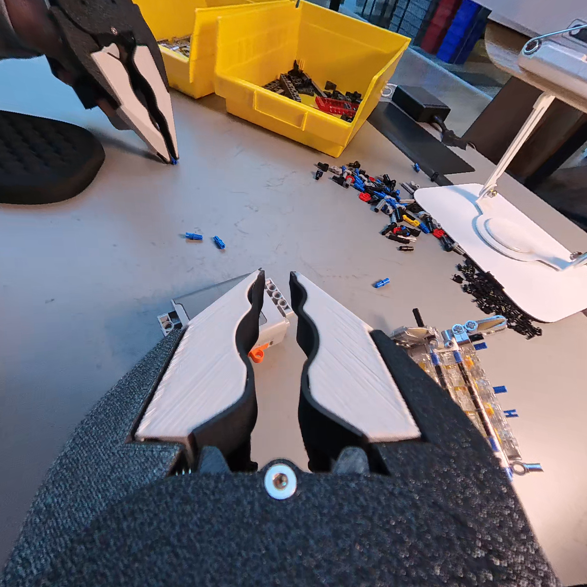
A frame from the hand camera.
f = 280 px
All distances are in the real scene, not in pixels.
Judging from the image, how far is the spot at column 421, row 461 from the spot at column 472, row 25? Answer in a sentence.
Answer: The actual distance between the spot at column 421, row 461 and the spot at column 472, row 25 is close to 225.8 inches.
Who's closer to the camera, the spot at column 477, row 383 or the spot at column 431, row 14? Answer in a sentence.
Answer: Between the spot at column 477, row 383 and the spot at column 431, row 14, the one closer to the camera is the spot at column 477, row 383.
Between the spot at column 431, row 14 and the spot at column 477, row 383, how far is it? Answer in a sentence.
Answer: Going straight from the spot at column 477, row 383 to the spot at column 431, row 14 covers 232.2 inches.
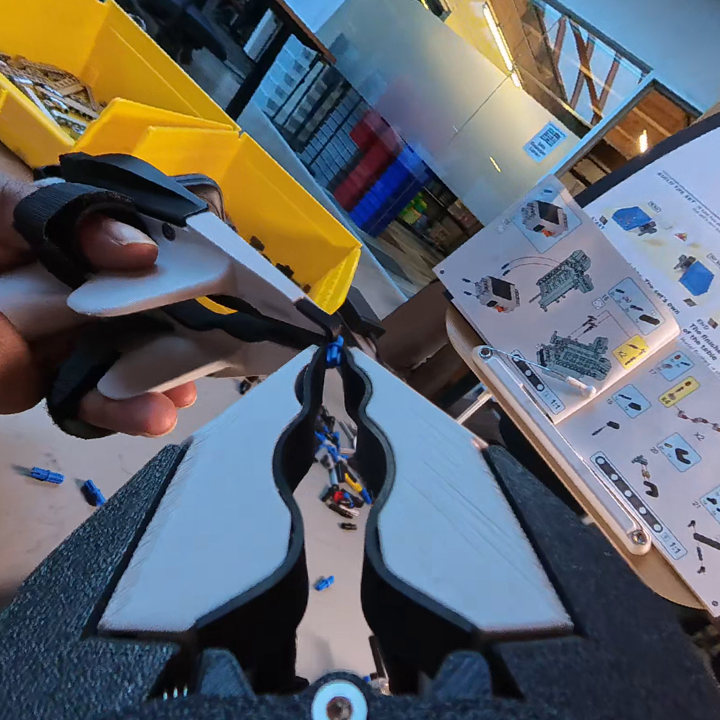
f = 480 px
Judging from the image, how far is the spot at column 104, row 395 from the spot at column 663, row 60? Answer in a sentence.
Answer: The actual distance between the spot at column 104, row 395 and the spot at column 663, row 60 is close to 187.2 inches.
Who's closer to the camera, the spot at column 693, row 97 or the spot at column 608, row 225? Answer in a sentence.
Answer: Between the spot at column 693, row 97 and the spot at column 608, row 225, the one closer to the camera is the spot at column 608, row 225.
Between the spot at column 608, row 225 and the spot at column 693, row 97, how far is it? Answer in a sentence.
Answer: Going straight from the spot at column 693, row 97 to the spot at column 608, row 225 covers 162.3 inches.
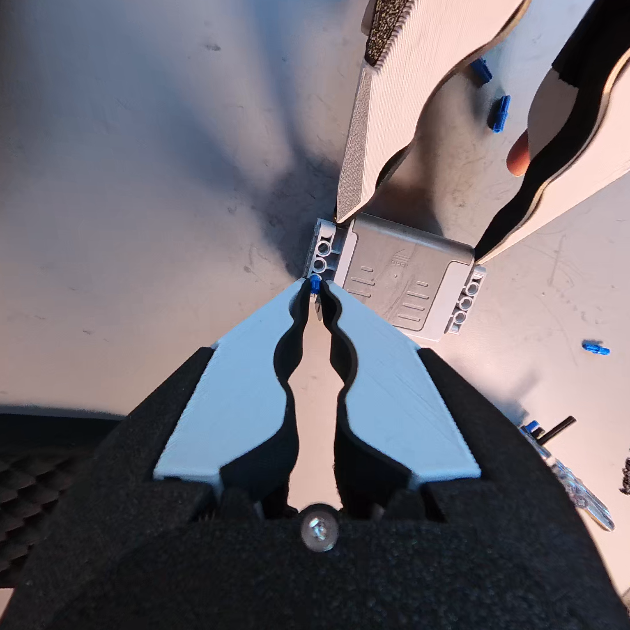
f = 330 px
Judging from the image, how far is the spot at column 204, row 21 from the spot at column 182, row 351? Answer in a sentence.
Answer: The actual distance between the spot at column 204, row 21 and the spot at column 182, row 351 is close to 6.3 inches.
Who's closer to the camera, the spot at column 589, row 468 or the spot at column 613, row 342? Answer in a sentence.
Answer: Between the spot at column 589, row 468 and the spot at column 613, row 342, the one closer to the camera is the spot at column 613, row 342.
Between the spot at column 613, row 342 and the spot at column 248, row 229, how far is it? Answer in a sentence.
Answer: Going straight from the spot at column 248, row 229 to the spot at column 613, row 342 covers 9.9 inches.
